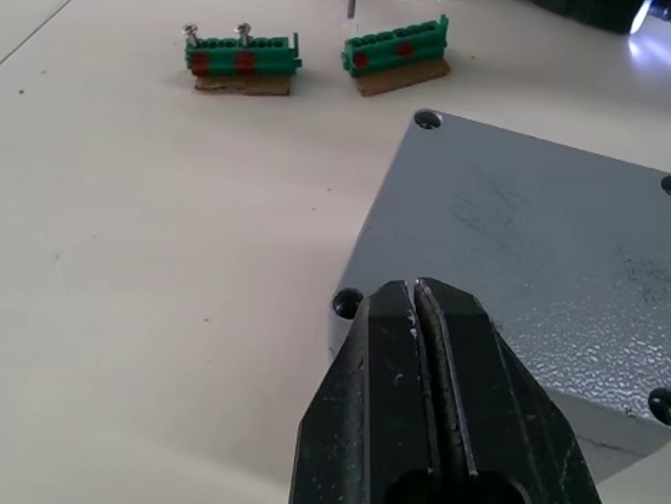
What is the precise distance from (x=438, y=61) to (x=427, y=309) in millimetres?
198

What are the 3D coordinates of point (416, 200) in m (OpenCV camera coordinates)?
(0.020, -0.013, 0.140)

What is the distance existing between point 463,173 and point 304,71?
135 millimetres

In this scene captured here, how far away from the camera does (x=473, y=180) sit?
14.4cm

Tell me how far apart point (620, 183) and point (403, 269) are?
6.7 cm

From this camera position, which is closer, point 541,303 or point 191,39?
point 541,303

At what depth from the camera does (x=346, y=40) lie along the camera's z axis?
26.8 cm

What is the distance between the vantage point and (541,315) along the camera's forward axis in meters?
0.120

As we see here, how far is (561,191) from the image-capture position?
0.466 ft

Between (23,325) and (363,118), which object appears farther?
(363,118)

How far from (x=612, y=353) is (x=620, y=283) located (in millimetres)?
19

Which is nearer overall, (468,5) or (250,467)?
(250,467)

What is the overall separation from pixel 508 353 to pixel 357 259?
0.183 ft

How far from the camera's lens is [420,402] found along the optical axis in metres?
0.064

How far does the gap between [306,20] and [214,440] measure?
20.4 cm

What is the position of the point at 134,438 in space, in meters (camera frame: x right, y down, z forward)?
(-0.058, 0.054, 0.163)

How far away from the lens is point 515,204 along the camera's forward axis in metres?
0.140

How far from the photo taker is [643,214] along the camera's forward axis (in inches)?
5.42

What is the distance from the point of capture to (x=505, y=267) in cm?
12.7

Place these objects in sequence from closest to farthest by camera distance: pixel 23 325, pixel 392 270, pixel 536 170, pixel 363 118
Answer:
1. pixel 392 270
2. pixel 536 170
3. pixel 23 325
4. pixel 363 118

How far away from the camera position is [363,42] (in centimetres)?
24.4

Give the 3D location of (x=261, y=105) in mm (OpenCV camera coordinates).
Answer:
(-32, -63, 245)

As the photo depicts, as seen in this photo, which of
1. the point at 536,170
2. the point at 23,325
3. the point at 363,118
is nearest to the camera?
the point at 536,170
